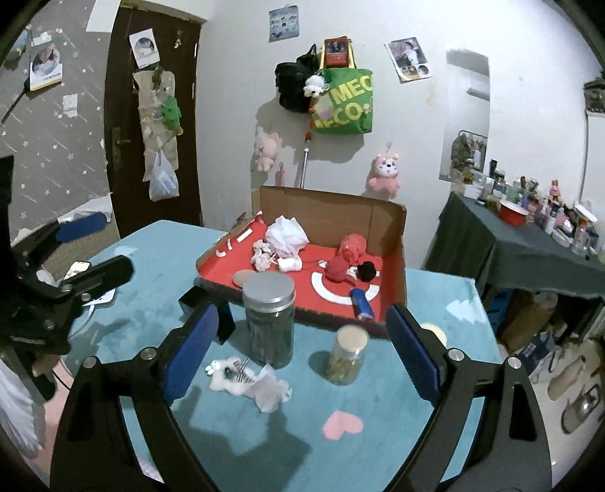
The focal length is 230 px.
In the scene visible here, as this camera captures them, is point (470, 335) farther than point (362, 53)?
No

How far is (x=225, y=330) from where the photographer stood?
1.014ft

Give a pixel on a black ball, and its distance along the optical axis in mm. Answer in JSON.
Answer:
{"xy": [367, 270], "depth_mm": 447}

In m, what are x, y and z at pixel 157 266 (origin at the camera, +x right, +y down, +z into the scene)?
(-0.336, 0.058, 0.475)

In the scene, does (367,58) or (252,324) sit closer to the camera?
(252,324)

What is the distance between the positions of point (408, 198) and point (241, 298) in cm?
123.1

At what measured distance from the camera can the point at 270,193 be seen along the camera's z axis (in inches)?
22.28

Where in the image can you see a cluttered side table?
(529, 242)

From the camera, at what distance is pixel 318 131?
1.182 metres

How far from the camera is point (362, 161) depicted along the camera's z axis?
50.85 inches

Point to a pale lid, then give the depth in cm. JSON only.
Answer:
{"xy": [352, 336], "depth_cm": 24.0}

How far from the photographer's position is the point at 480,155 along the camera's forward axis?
1.004 m

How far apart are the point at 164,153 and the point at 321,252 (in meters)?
1.362

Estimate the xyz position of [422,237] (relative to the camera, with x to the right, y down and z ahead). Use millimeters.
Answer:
(779, -29, 1345)

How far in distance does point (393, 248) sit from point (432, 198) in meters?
0.958

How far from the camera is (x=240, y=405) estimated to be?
224 mm

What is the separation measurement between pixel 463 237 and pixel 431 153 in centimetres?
53.6

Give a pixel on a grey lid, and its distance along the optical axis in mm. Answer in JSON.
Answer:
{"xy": [269, 289], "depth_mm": 236}

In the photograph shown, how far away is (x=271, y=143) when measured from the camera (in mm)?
1359

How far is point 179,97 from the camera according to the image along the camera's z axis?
1.283 meters

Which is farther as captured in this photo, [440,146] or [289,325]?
[440,146]

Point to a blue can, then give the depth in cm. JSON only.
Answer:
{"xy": [361, 303], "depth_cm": 37.1}

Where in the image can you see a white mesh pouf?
(286, 232)
